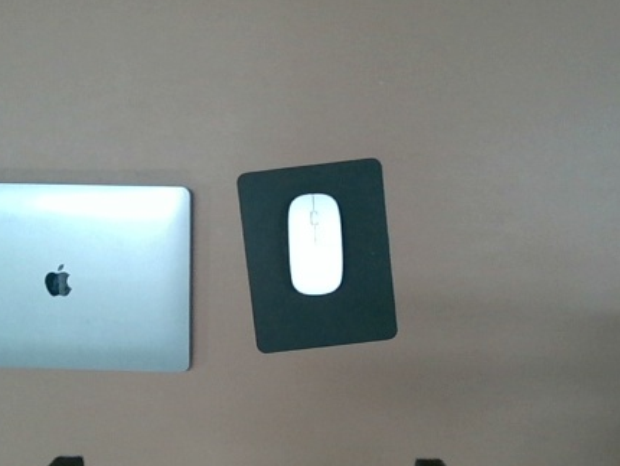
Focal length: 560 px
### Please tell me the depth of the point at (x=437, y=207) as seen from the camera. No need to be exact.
About 644 mm

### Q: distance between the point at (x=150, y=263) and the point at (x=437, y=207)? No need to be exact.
About 331 mm

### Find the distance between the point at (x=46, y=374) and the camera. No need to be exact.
About 629 mm

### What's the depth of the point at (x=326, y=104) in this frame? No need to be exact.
About 636 mm

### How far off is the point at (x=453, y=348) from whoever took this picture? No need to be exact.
About 649 mm

